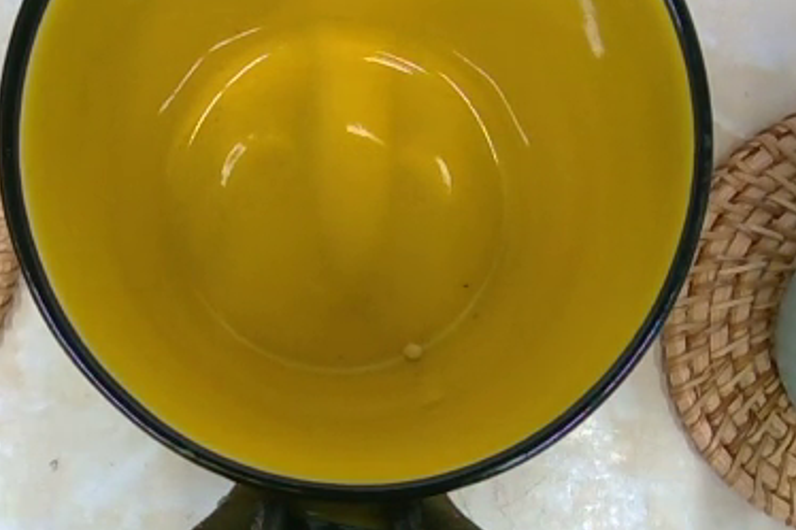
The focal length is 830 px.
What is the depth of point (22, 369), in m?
0.194
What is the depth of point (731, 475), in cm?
19.8
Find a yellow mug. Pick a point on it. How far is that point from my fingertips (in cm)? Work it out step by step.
Where the fingertips would meet: at (343, 464), depth ≈ 14.9 cm
Yellow mug: at (354, 122), depth ≈ 13.9 cm
Forward = object depth - fingertip depth = 13.9 - 14.9 = -1.0 cm
Right of the fingertips ≈ 0.2 cm
Down from the fingertips ≈ -5.8 cm
Total distance = √(forward² + right² + down²) = √((-1.0)² + 0.2² + (-5.8)²) = 5.9 cm
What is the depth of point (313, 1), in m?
0.126
